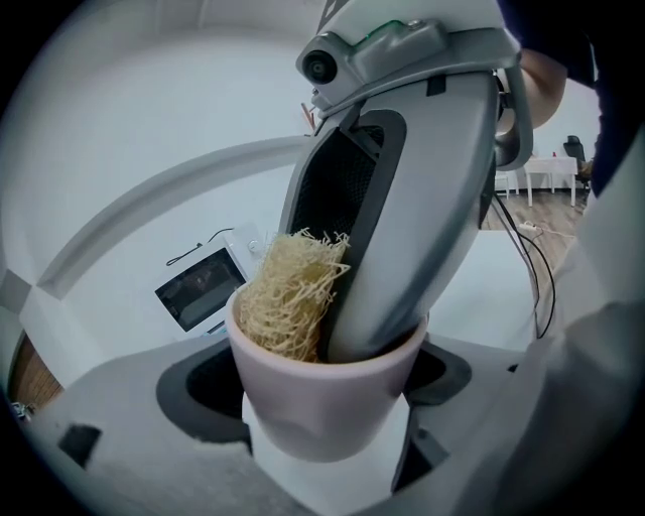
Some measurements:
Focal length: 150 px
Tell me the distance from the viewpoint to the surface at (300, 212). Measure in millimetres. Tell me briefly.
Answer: Seen from the camera, the surface at (300, 212) lies at a depth of 104 millimetres.
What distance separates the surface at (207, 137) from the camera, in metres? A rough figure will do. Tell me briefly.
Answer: In this image, the depth of the surface at (207, 137) is roughly 0.58 metres.
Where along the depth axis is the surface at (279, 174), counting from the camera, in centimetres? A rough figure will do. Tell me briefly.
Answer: The depth of the surface at (279, 174) is 97 centimetres.
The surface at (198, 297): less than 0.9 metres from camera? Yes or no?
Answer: yes
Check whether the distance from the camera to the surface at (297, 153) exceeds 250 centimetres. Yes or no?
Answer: no
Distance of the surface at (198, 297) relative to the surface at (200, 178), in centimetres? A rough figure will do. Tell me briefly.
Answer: Measured point to point, the surface at (200, 178) and the surface at (198, 297) are 74 centimetres apart.
